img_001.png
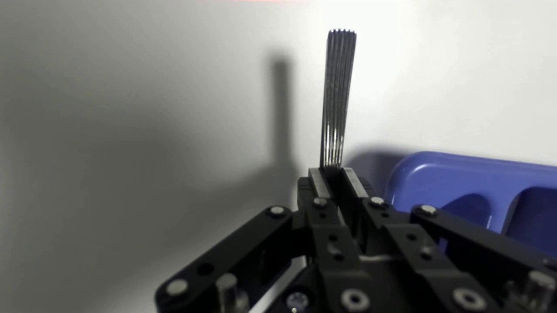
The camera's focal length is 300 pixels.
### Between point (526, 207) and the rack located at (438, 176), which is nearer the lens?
rack located at (438, 176)

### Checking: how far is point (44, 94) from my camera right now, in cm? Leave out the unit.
17.6

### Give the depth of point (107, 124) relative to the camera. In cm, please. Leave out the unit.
18.4

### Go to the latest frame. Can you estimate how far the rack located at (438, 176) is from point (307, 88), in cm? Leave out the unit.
9.4

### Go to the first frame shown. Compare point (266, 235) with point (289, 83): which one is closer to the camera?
point (266, 235)

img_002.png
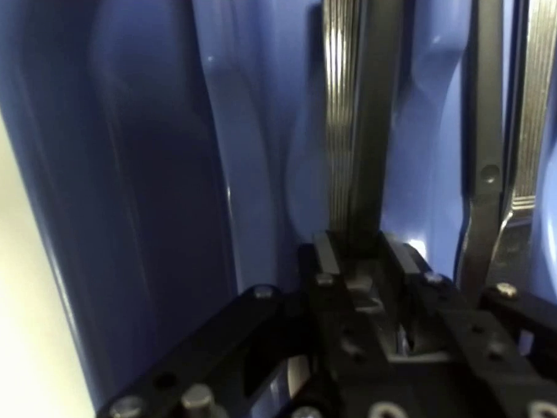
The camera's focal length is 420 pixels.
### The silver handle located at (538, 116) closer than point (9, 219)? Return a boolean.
True

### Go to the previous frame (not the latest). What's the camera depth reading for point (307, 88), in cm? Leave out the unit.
19.4

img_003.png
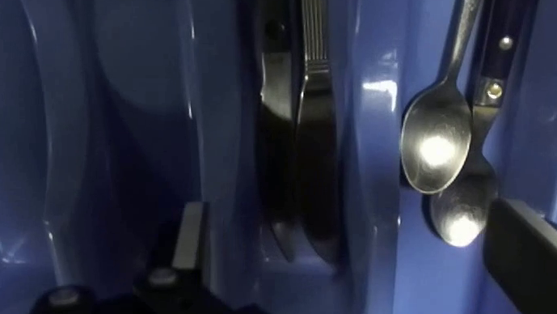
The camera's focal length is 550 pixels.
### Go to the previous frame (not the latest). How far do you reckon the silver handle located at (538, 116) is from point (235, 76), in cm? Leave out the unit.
12.2

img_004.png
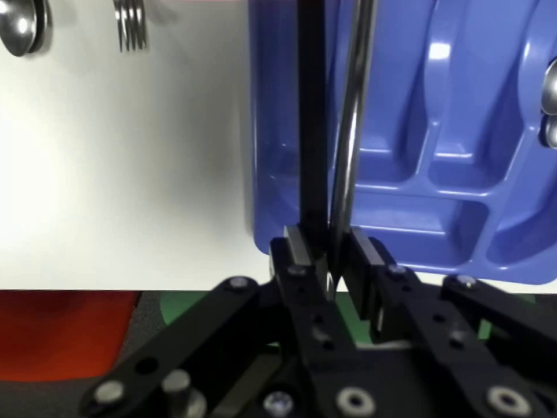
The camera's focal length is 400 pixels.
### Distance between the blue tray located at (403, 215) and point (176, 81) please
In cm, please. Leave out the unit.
26.0

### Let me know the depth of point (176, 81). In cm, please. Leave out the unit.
36.2

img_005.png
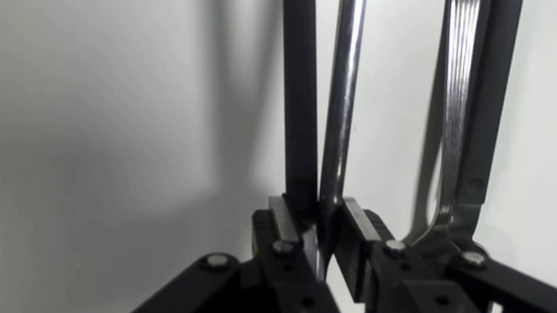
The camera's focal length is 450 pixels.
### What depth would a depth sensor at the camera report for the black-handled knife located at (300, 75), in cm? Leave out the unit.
15.8

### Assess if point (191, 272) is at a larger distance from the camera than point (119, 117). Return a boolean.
False

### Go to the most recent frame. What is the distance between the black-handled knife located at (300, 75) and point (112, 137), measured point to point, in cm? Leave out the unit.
8.9

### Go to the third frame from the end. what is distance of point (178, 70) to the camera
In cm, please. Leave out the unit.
24.2

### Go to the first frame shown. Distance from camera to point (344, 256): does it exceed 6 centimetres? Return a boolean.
True

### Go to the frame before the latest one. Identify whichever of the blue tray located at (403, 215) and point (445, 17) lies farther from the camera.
blue tray located at (403, 215)

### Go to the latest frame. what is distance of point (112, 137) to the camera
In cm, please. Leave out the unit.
19.1

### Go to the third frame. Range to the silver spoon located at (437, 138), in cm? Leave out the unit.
24.6

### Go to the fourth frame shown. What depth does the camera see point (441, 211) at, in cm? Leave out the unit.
40.8

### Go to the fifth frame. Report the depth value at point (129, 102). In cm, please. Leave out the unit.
18.7

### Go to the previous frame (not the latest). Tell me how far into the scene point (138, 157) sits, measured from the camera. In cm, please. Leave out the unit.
41.5

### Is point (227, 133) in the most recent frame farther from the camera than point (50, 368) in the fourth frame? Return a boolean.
False

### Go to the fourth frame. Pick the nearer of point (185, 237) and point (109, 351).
point (185, 237)

